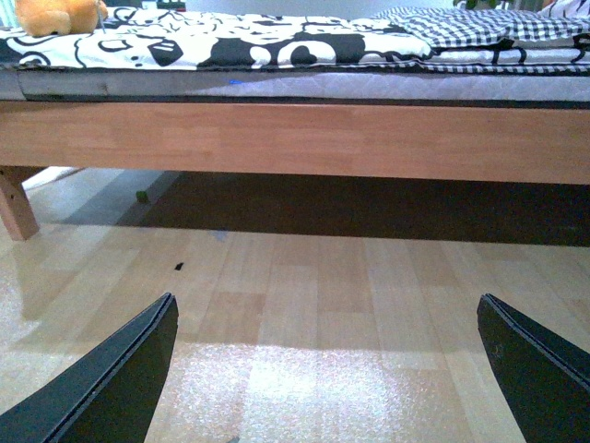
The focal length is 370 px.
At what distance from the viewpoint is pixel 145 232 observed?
1116 millimetres

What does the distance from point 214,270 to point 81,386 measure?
91.7cm

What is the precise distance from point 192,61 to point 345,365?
0.705m

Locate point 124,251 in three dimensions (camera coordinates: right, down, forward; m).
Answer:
(-0.481, 0.072, 1.033)

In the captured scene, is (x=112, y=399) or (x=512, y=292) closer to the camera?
(x=112, y=399)

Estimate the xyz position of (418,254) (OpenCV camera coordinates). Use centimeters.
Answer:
(34.4, 7.9, 101.9)

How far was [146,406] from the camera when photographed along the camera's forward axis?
0.274 feet

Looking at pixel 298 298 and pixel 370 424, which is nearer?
pixel 370 424

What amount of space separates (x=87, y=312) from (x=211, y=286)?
0.930ft

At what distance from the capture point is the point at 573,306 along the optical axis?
0.839 m

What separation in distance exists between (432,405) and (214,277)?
573 mm

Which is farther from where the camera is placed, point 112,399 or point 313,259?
point 313,259

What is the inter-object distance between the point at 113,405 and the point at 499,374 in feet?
0.295

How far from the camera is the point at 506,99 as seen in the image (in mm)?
792

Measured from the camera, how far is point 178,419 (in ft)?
1.964

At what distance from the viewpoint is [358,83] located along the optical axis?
791 millimetres

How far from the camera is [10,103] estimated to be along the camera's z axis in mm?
840

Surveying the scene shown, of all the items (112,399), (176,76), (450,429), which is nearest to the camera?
(112,399)

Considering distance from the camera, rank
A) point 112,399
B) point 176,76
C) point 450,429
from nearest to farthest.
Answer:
point 112,399 < point 450,429 < point 176,76

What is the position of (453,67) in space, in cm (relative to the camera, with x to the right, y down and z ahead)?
(33.6, -33.6, 77.5)

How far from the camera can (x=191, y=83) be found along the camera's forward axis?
0.809 meters

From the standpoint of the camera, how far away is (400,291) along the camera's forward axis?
899 mm

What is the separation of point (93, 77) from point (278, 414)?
2.626 feet
